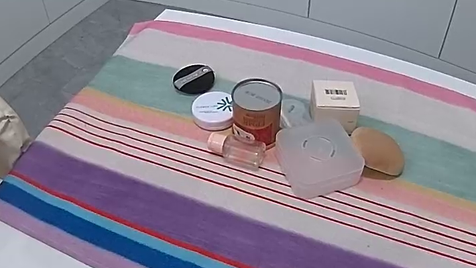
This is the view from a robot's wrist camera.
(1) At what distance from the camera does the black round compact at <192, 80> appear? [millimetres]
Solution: About 527 mm.
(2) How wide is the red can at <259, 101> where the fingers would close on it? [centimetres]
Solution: About 5.0 cm.
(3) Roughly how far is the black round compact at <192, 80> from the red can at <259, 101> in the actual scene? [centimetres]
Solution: About 13.3 cm.
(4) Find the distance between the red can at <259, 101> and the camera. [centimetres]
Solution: About 43.4 cm.
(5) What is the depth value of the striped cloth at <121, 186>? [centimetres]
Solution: About 44.1 cm.
